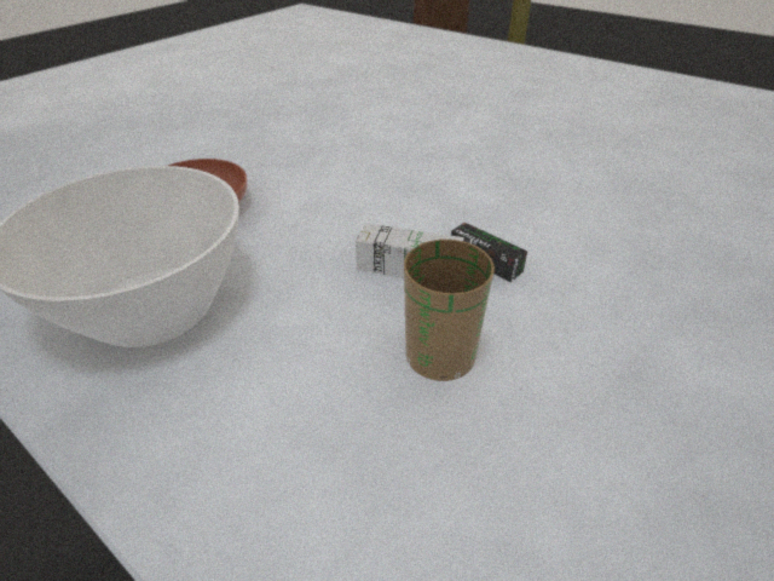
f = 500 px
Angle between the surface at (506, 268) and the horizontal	90 degrees
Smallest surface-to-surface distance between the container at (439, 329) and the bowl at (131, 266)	96 millimetres
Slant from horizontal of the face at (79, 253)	62 degrees
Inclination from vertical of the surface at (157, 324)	28 degrees
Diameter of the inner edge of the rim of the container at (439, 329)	42 millimetres
